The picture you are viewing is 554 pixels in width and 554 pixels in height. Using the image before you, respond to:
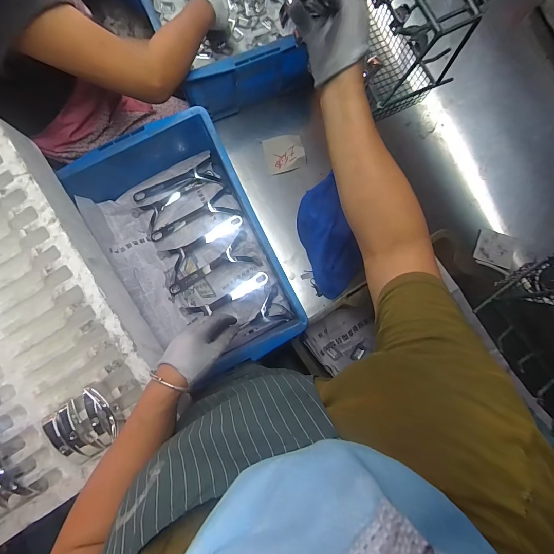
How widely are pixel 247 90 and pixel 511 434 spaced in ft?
2.58

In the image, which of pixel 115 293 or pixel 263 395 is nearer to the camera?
pixel 263 395

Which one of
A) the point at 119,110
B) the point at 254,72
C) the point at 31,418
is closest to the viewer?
the point at 31,418

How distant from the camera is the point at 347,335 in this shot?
0.69 meters

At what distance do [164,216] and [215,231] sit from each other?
0.13 meters

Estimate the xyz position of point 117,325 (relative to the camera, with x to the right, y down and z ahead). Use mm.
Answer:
(-231, 70, 442)

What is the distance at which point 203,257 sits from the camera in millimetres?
710

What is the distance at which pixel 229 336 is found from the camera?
464 millimetres

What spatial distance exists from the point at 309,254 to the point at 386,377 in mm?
508

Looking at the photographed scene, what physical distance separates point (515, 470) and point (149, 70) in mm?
721

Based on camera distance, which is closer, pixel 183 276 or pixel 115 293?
pixel 115 293

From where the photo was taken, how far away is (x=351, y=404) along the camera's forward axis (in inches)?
10.47

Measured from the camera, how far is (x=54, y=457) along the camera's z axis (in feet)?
1.41

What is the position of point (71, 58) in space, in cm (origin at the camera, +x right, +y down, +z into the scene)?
(-32.8, -34.8, 48.5)

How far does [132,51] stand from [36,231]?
34.7 centimetres

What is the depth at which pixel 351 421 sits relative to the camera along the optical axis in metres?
0.26

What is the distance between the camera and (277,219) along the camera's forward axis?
0.77 m

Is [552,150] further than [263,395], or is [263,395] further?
[552,150]

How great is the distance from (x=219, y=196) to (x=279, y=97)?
12.33 inches

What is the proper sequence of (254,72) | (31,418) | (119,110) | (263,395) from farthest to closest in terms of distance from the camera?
(119,110) → (254,72) → (31,418) → (263,395)

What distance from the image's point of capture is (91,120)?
706 mm

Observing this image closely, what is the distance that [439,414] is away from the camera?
210mm

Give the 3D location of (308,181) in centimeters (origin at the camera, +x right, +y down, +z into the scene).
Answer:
(8.1, -24.6, 78.2)
